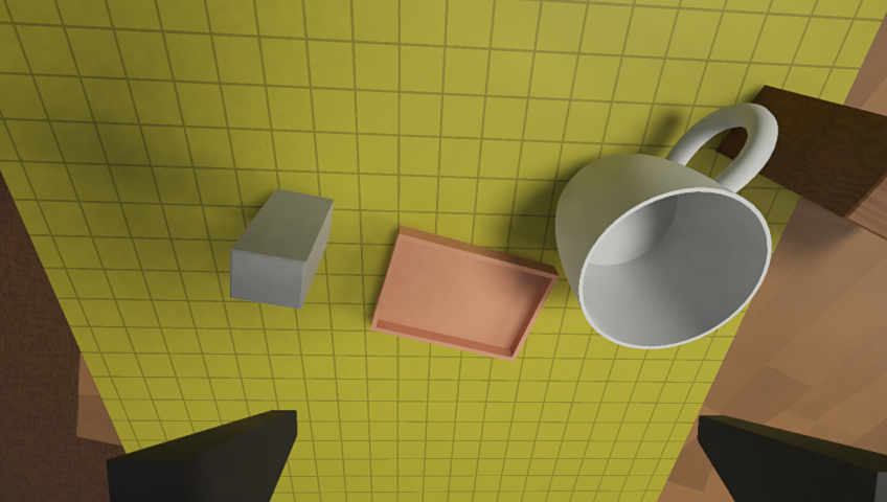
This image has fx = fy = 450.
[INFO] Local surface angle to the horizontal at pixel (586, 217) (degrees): 88
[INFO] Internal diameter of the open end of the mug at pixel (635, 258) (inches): 3
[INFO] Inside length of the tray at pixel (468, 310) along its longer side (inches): 4
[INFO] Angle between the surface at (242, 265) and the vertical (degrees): 90
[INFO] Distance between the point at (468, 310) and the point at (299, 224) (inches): 5
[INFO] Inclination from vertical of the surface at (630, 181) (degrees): 2
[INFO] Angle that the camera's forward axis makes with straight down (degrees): 29
